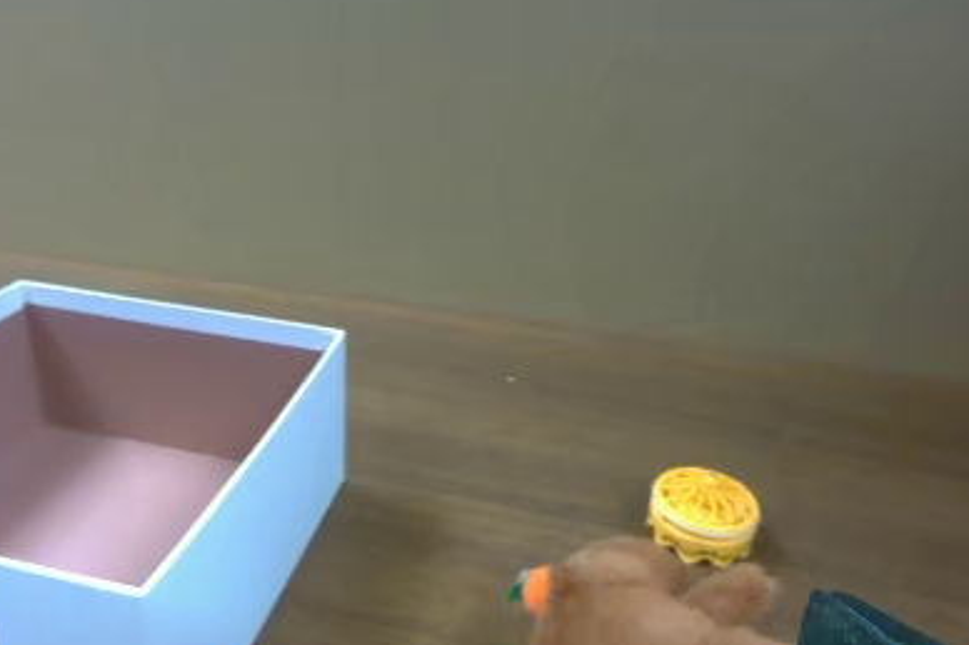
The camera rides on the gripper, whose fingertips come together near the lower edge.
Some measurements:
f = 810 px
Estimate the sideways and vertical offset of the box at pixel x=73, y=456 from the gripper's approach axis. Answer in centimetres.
The gripper should go 18.5 cm to the left and 18.0 cm down.

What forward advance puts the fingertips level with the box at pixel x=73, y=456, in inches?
About 12.1 in, forward only.

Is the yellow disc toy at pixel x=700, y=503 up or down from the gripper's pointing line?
It's down in the gripper's frame.

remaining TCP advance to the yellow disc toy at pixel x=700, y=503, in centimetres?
Approx. 25.3 cm.

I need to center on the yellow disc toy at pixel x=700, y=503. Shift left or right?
Right.

